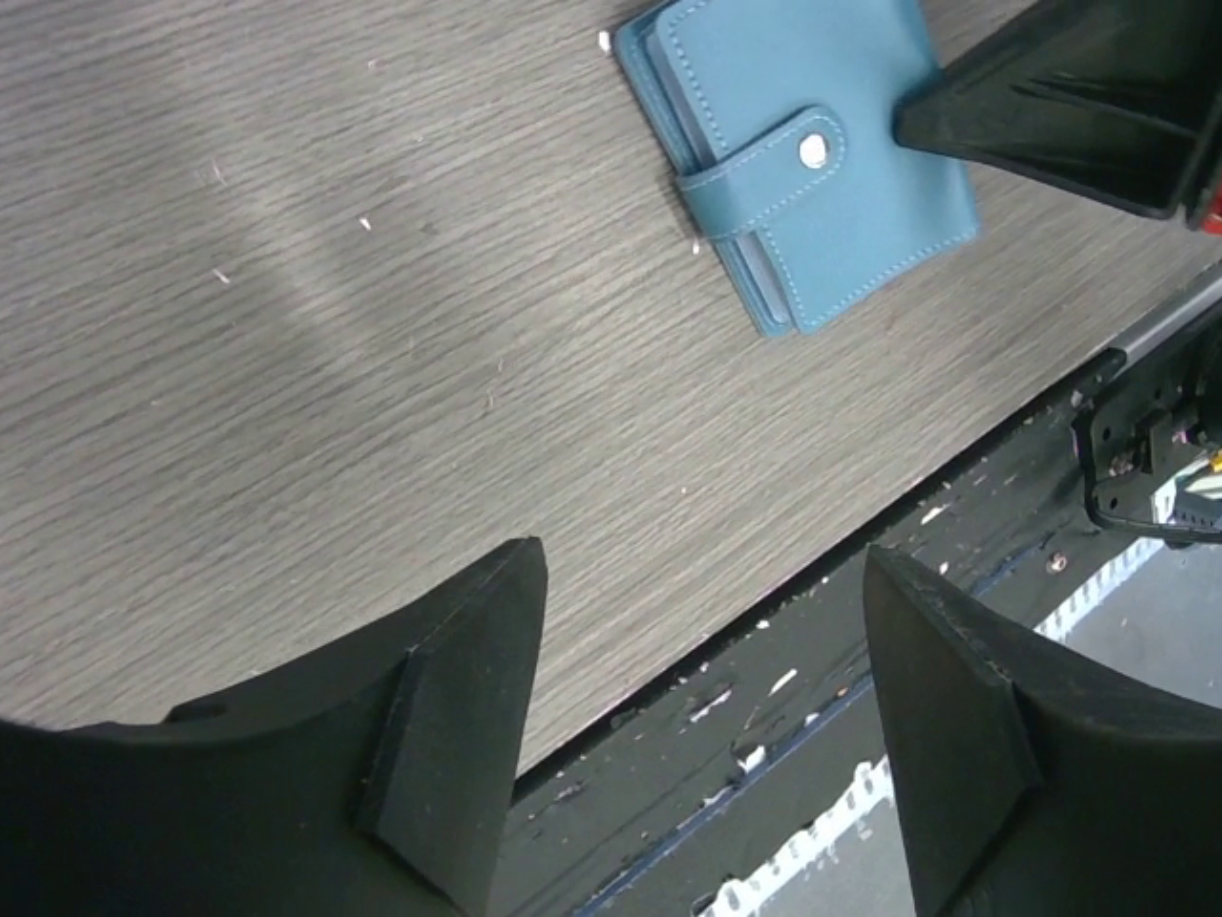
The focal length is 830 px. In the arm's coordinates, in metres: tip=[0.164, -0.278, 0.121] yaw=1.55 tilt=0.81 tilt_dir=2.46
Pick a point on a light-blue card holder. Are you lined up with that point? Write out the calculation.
Light-blue card holder: pixel (768, 81)
Spot straight below the gripper: (500, 442)
Error right in the image ≈ 0.072 m
Error up in the image ≈ 0.098 m
Image right, in the arm's axes = (cos(yaw), sin(yaw)) = (cos(1.55), sin(1.55)) = (0.021, 1.000)
Image up, in the arm's axes = (-sin(yaw), cos(yaw)) = (-1.000, 0.021)
Move = error right × image right + error up × image up = 0.072 × (0.021, 1.000) + 0.098 × (-1.000, 0.021) = (-0.096, 0.074) m
Target = tip + move = (0.164, -0.278) + (-0.096, 0.074) = (0.068, -0.204) m
Distance to move = √((-0.096)² + 0.074²) = 0.121 m
Lined up (within 0.02 m)? 0.121 ≥ 0.02, so no
